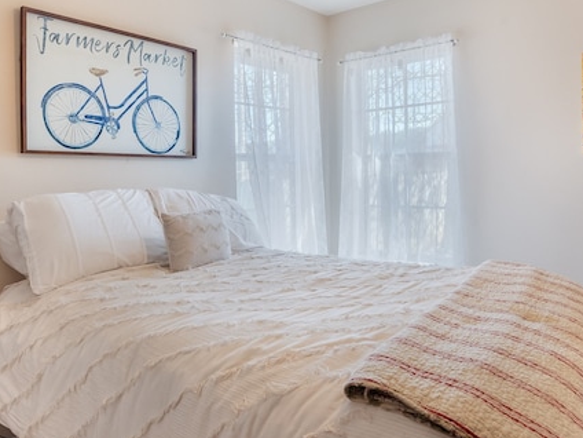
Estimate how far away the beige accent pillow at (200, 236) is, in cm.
208.4
